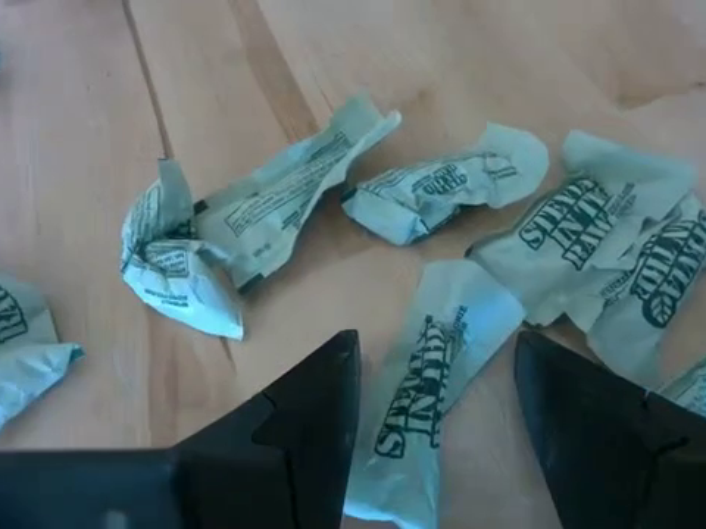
L/R offset from the gripper to the packet @ (403, 204): Left: 0.009 m.
the packet @ (403, 204) forward separation from fingertips along the gripper's pointing direction: 0.022 m.
Image-frame vertical shift to point the gripper at the packet @ (403, 204): Up.
